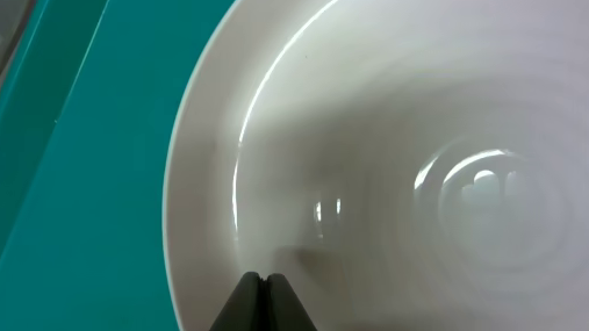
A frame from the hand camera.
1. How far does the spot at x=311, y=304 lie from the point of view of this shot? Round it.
about 12 cm
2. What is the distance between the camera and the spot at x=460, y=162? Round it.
about 12 cm
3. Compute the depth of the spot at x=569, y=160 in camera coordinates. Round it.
about 11 cm
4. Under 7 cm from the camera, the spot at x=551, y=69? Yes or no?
no
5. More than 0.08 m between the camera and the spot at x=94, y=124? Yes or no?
yes
